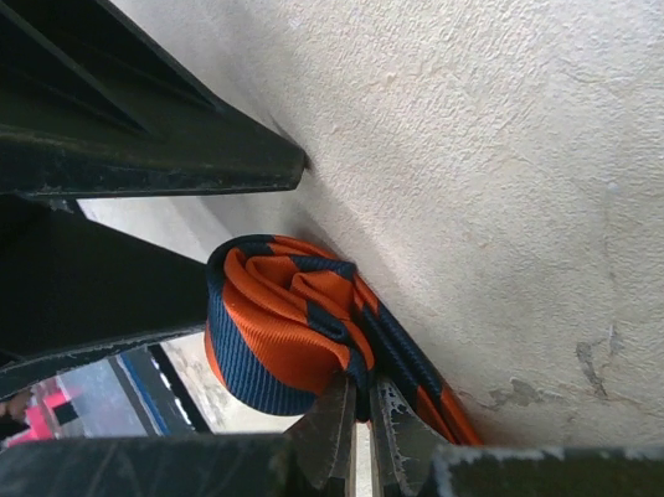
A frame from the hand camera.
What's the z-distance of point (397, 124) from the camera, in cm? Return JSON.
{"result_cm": 11.6}
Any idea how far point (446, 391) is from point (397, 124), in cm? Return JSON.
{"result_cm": 6.6}
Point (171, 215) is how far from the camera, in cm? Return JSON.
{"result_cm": 24.7}
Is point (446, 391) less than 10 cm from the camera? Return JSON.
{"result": false}
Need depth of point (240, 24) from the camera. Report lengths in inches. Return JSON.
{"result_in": 6.0}
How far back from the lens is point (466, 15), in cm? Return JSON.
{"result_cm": 9.4}
